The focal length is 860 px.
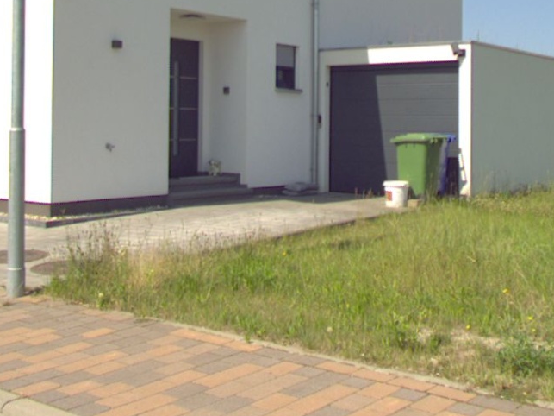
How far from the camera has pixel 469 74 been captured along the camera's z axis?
13.5 meters

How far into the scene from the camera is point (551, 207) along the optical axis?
12861mm

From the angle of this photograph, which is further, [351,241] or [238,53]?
[238,53]

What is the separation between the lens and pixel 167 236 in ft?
32.8

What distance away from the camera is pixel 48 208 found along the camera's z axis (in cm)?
1091

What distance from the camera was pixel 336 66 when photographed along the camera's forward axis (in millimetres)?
15026

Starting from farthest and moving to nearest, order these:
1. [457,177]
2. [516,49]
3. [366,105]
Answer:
1. [516,49]
2. [366,105]
3. [457,177]

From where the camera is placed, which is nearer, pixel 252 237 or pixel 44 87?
pixel 252 237

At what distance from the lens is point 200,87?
14.2 metres

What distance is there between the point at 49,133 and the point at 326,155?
5.88 metres

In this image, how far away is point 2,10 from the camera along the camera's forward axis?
11269 mm

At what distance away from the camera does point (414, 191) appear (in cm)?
1288

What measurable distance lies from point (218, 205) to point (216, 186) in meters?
0.72

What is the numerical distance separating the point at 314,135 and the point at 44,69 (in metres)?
5.71

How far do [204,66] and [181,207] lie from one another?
2.79m

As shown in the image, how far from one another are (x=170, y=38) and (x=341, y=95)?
3.95 meters

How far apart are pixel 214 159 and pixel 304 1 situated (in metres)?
3.20

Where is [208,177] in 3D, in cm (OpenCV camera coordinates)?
(-113, -50, 1417)

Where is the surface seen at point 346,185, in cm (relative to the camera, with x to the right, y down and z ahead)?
(122, -41, 1529)

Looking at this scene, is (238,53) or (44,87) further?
(238,53)

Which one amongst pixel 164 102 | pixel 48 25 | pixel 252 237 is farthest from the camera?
pixel 164 102

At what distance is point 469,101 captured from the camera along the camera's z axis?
13.6m

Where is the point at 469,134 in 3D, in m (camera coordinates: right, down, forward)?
(3.02, -1.14, 13.62)
